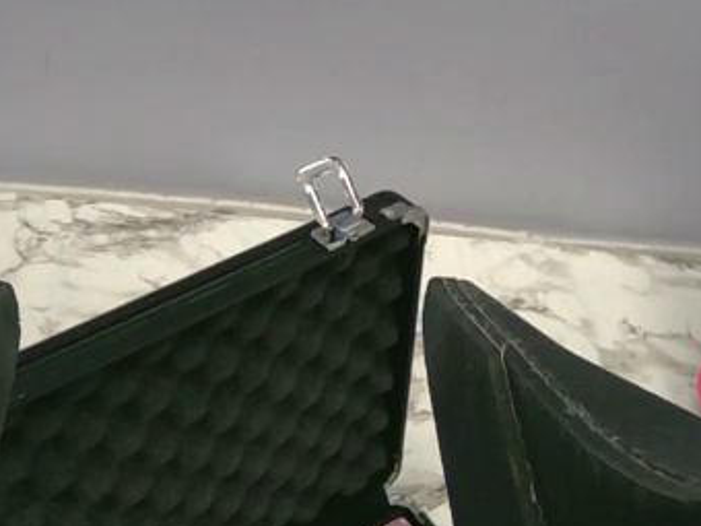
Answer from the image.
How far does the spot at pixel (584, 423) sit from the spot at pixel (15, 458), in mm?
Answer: 320
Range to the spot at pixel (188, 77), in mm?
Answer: 677
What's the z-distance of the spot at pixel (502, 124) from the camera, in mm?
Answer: 724
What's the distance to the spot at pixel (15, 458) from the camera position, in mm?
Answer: 360
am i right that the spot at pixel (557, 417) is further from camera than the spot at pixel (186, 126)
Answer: no
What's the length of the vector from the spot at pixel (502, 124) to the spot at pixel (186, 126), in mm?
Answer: 254
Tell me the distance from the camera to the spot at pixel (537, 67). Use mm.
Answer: 685
